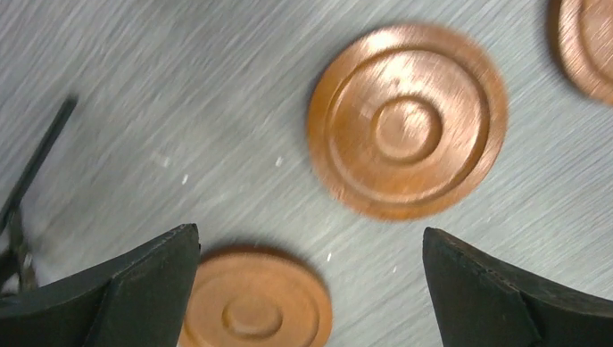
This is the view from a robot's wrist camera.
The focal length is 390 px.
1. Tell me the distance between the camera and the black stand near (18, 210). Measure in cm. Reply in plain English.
The z-distance from the camera to the black stand near (18, 210) is 20.6 centimeters.
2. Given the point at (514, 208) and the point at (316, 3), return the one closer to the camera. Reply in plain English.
Looking at the point at (514, 208) and the point at (316, 3), the camera sits closer to the point at (316, 3).
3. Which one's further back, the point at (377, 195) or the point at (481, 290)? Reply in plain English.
For the point at (377, 195) versus the point at (481, 290), the deeper object is the point at (377, 195).
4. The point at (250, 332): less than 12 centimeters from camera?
No
